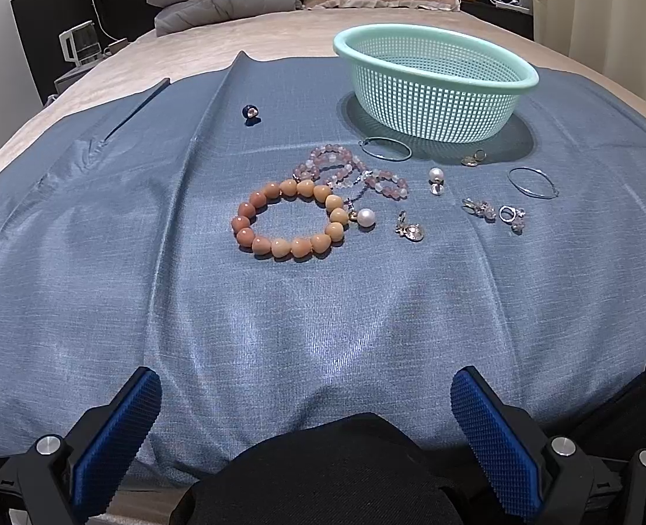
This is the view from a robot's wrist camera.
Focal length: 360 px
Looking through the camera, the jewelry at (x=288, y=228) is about 220 millimeters away.
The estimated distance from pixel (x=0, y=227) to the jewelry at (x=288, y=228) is 300 millimeters.
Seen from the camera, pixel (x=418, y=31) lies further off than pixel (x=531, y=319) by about 172 millimeters.
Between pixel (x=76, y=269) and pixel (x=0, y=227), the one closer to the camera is pixel (x=76, y=269).
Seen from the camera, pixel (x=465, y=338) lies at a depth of 172 millimeters.
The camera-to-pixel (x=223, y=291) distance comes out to 195 millimeters.
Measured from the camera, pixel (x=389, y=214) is 224 millimeters away.
